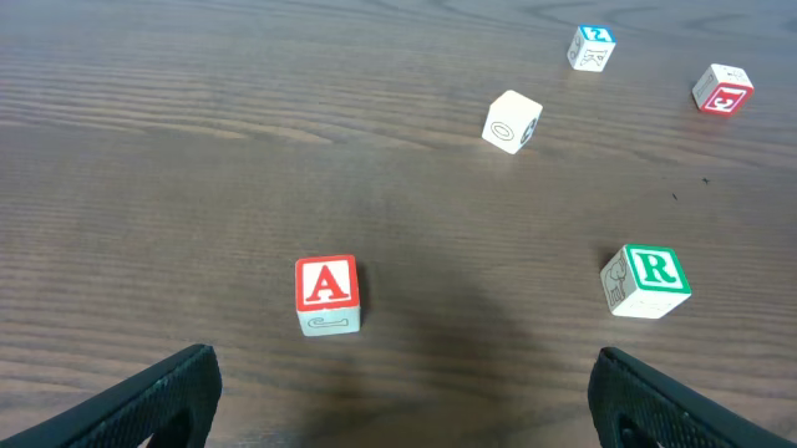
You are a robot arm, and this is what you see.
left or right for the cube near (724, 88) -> Right.
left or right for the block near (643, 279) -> Right.
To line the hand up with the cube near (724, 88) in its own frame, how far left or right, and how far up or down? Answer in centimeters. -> 27.9 cm to the right / 2.6 cm up.
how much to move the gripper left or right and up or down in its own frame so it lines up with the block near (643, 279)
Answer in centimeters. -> 12.9 cm to the right / 4.7 cm down.
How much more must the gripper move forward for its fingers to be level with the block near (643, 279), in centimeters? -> Approximately 10.8 cm.
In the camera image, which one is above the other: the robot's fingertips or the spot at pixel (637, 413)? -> The robot's fingertips.
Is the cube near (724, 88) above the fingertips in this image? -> Yes.
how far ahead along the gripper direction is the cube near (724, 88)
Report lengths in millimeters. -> Approximately 294 mm.
